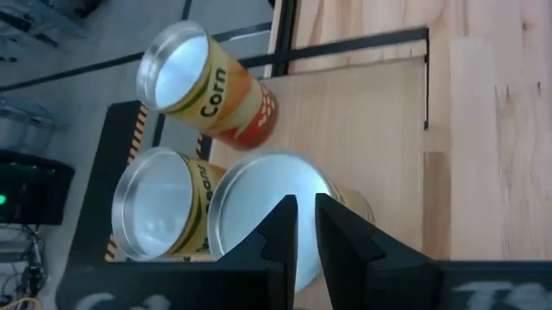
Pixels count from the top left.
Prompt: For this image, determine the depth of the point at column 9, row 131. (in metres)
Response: The depth is 2.438 m.

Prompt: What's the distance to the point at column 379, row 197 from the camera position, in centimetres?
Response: Roughly 19.9 cm from the viewpoint.

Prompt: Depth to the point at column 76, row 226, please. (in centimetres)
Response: Looks like 199.1 cm.

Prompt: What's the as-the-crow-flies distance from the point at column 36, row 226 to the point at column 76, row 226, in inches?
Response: About 20.6 in.

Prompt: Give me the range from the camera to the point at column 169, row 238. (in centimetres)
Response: 15.4 cm, roughly.

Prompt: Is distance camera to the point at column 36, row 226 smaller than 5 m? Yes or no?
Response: Yes.

